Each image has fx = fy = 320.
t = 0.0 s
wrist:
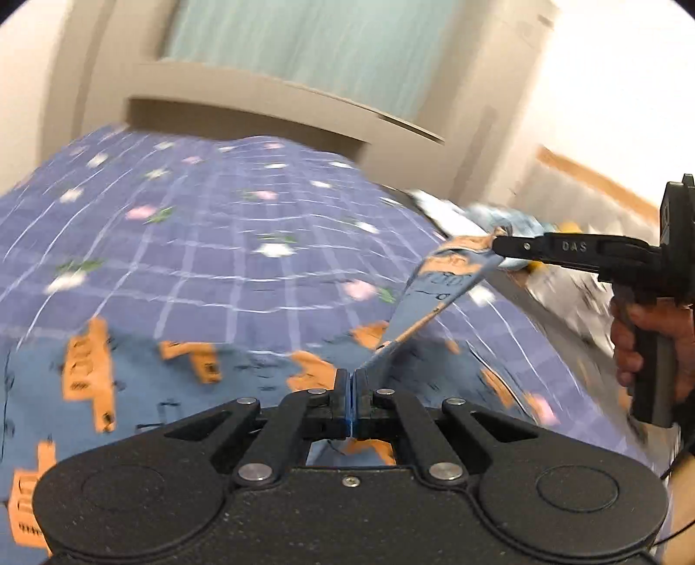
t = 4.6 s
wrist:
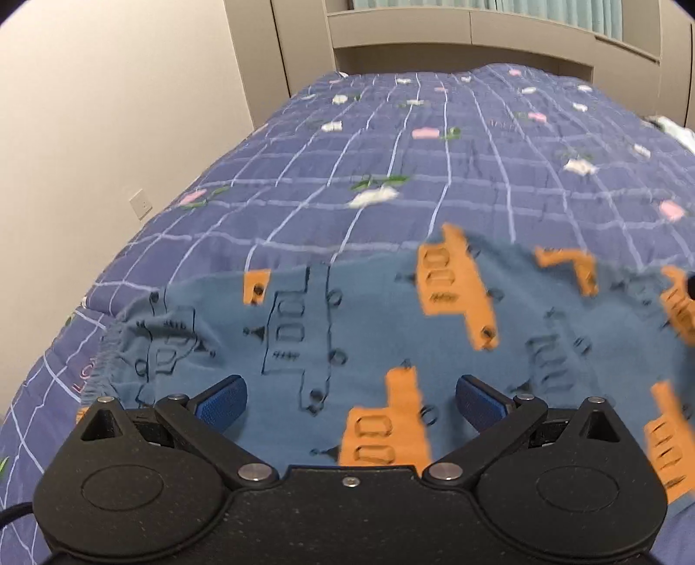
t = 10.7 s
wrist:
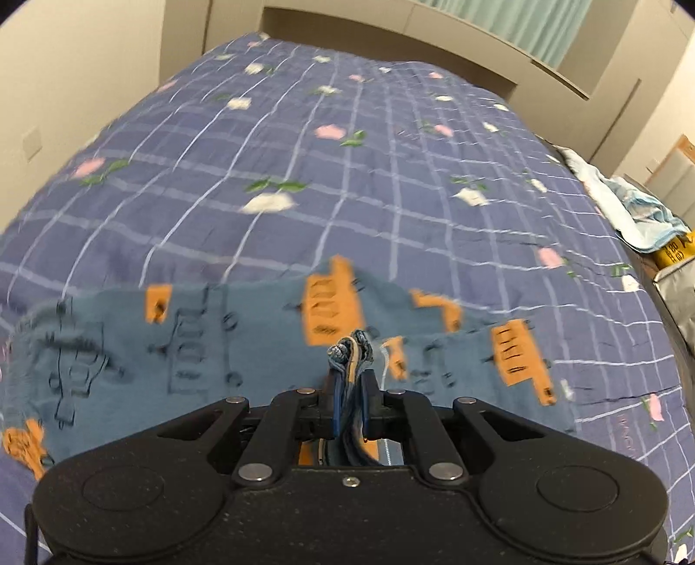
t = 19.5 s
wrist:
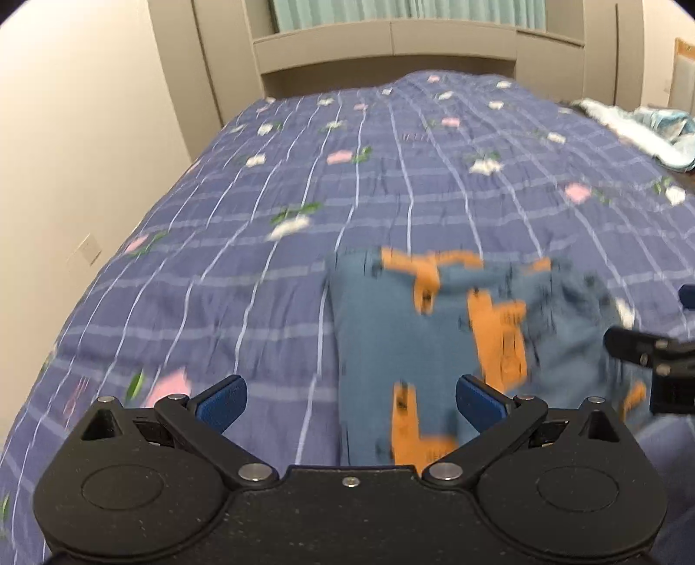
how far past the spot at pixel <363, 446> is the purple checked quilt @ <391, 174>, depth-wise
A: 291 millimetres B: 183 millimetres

A

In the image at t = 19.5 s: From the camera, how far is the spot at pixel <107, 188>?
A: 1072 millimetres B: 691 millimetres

A

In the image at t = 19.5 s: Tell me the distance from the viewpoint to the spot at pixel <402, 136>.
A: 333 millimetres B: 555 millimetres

B

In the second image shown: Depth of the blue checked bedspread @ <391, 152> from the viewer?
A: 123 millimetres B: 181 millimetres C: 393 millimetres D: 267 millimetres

C

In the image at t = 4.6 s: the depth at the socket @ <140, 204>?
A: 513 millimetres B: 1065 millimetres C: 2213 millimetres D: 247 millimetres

B

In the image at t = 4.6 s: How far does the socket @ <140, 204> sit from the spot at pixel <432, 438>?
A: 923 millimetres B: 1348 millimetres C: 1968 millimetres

B

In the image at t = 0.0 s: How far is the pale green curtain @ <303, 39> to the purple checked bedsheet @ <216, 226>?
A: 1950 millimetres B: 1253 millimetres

A

